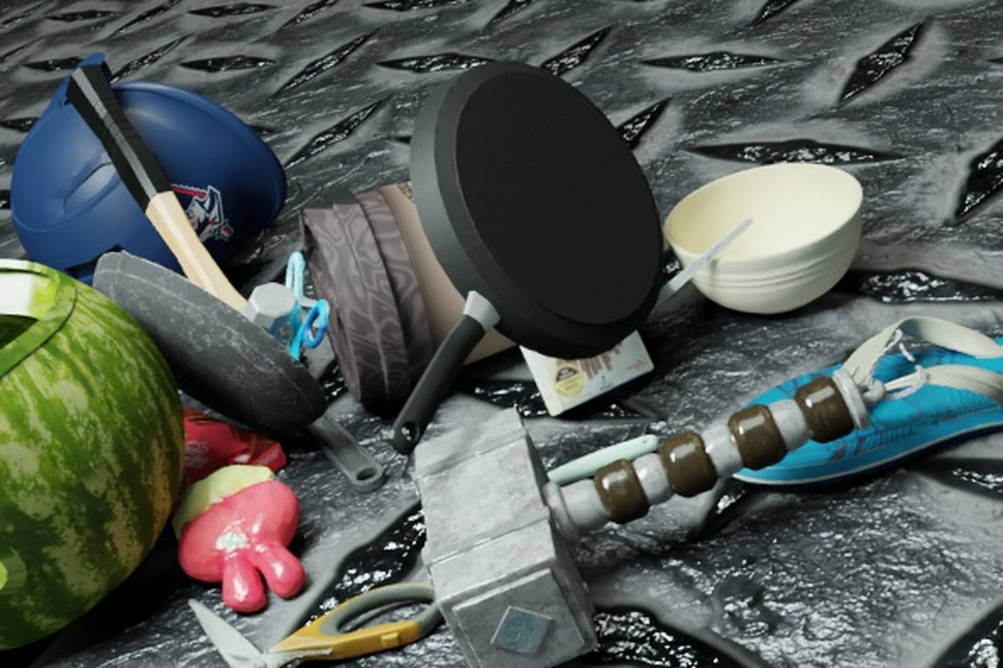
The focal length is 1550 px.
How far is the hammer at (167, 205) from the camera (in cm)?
131.0
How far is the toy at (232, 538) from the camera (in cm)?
107.9
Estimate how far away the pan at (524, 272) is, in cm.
105.9
